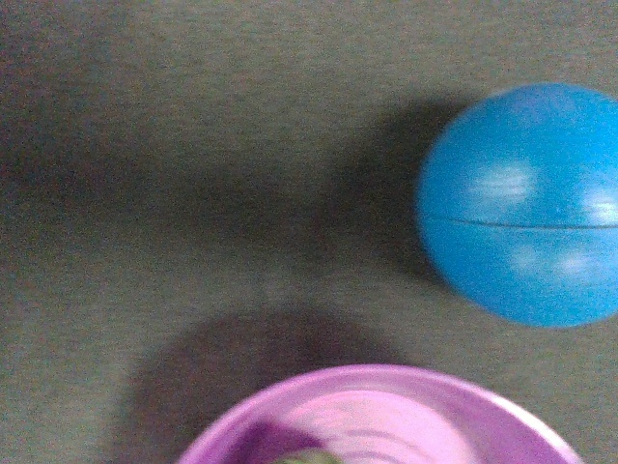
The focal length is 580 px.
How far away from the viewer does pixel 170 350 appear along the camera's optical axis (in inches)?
7.39

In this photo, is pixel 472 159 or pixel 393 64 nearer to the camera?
pixel 472 159

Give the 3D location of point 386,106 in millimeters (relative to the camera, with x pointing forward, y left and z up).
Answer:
(186, -24, 40)

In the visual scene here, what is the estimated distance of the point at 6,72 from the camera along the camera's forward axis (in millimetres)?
187

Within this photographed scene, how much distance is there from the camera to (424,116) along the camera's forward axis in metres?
0.19

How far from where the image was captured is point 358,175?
0.612 ft

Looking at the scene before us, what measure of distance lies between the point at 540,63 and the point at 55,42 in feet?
0.50

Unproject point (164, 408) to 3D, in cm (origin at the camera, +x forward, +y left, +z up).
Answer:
(18.8, 4.6, -5.6)

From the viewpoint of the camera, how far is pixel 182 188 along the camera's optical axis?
0.19 meters

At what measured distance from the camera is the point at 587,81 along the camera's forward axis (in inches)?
7.30

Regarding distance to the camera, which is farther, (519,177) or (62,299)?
(62,299)

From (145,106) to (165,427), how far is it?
0.335ft

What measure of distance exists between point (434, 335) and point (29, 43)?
0.518 feet

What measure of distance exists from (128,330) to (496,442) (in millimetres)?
117

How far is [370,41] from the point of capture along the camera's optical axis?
0.19 m

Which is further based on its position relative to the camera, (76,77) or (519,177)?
(76,77)

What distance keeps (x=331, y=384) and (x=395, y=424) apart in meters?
0.03

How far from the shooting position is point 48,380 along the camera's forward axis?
188 mm

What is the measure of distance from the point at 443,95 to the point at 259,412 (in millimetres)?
112

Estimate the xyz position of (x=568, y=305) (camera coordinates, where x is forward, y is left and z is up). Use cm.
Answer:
(13.8, -6.0, -1.7)

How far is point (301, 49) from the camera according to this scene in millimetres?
186
